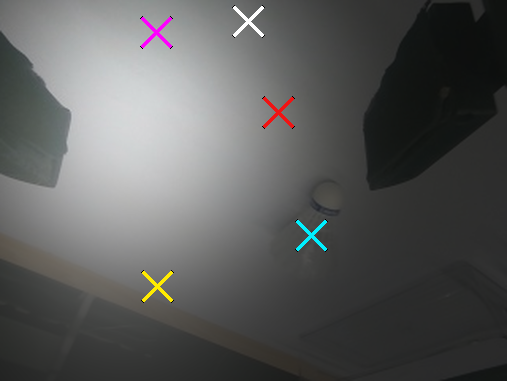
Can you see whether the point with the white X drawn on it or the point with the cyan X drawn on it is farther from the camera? The point with the cyan X drawn on it.
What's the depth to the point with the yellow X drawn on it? 16.9 in.
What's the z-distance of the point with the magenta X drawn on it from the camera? 8.6 in.
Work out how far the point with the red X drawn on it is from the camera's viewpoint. 9.9 in.
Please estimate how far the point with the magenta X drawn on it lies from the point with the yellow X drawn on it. 12.2 in.
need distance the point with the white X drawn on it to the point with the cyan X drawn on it 6.6 in.
